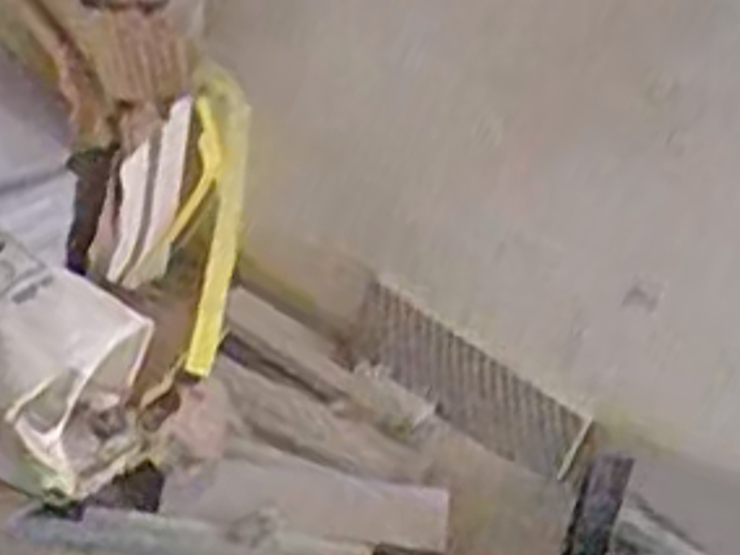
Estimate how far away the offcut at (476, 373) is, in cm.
88.2
